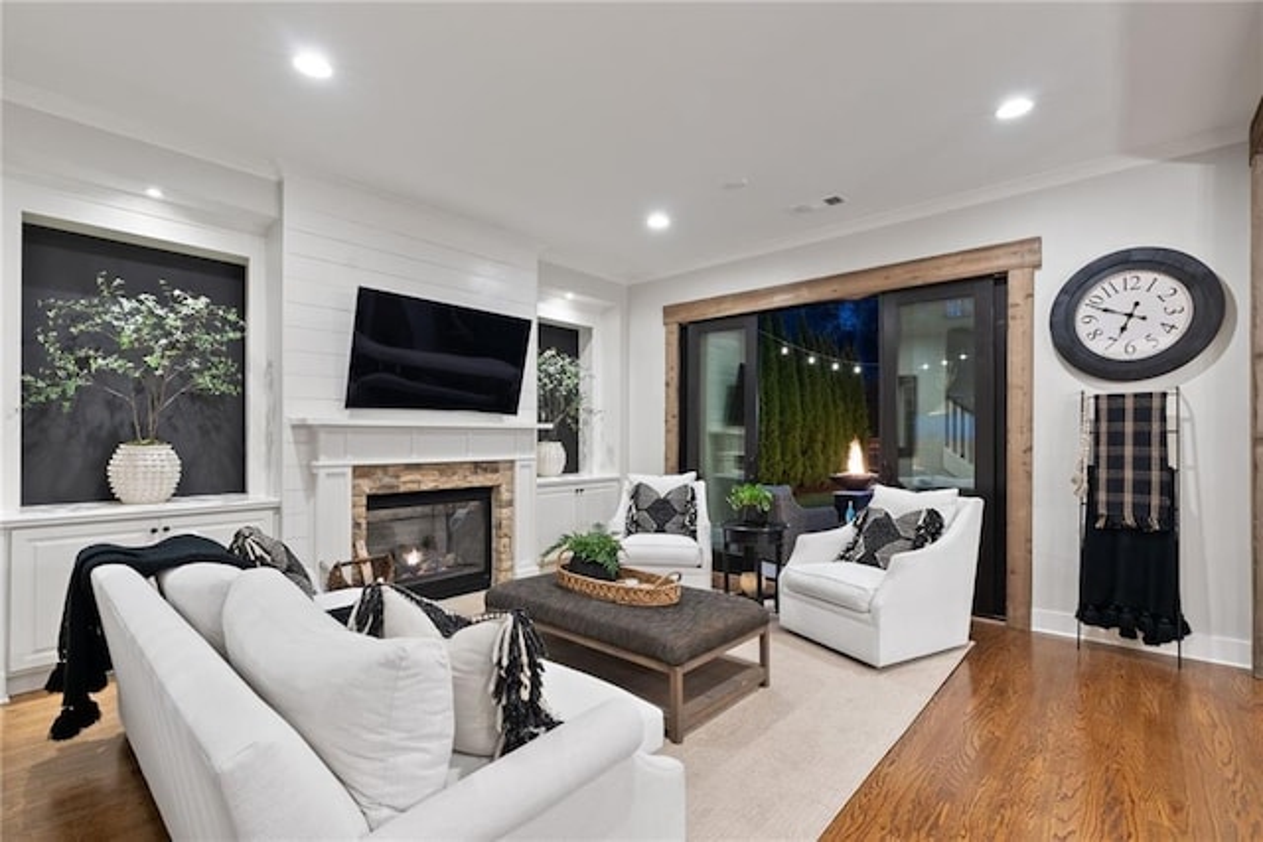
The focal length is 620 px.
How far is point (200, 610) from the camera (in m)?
1.85
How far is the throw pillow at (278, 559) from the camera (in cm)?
264.6
